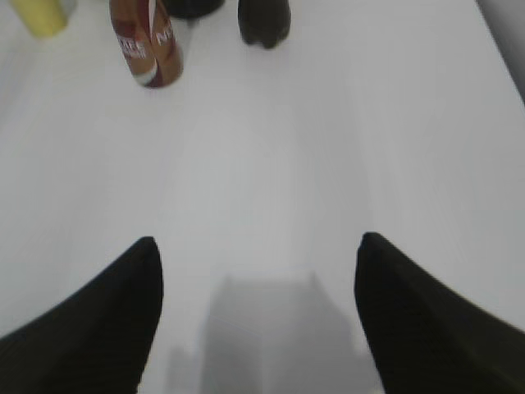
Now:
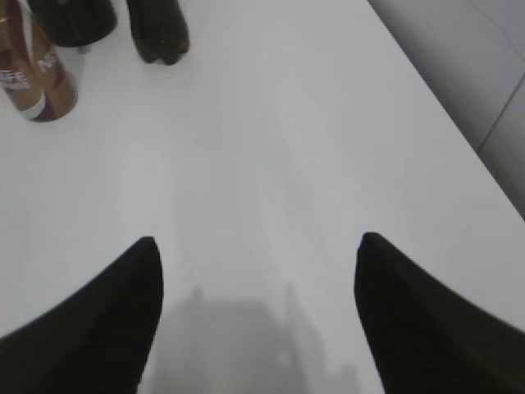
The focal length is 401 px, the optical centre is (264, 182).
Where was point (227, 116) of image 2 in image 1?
[314, 111]
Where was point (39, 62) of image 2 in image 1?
[157, 35]
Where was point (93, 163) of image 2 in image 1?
[187, 136]
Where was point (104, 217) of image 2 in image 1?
[191, 188]
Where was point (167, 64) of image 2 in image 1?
[266, 48]
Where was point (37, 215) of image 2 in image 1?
[136, 174]
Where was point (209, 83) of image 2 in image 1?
[303, 74]
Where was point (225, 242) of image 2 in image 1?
[290, 234]
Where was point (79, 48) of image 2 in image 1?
[188, 22]
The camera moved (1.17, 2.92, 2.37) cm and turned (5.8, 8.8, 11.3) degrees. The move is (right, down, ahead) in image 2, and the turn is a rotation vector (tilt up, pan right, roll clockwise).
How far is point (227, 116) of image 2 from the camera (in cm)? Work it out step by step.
Match in image 1: (314, 111)
Lens distortion: small
Corrected for the turn = (314, 111) rotated by (-5.8, -8.8, -11.3) degrees = (242, 150)
Parallax in y = 150 - 116 = 34 px
Pixels from centre = 150 - 182 = -32 px
Depth = (focal length × move down - pixels from centre × move ahead) / parallax = (401 × 2.92 - (-32) × 2.37) / 34 = (1170.92 - (-75.84)) / 34 = 1246.76 / 34 = 36.7 cm
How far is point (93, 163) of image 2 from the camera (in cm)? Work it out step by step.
Match in image 1: (187, 136)
Lens distortion: small
Corrected for the turn = (187, 136) rotated by (-5.8, -8.8, -11.3) degrees = (118, 198)
Parallax in y = 198 - 163 = 35 px
Pixels from centre = 198 - 182 = 16 px
Depth = (focal length × move down - pixels from centre × move ahead) / parallax = (401 × 2.92 - 16 × 2.37) / 35 = (1170.92 - 37.92) / 35 = 1133 / 35 = 32.4 cm
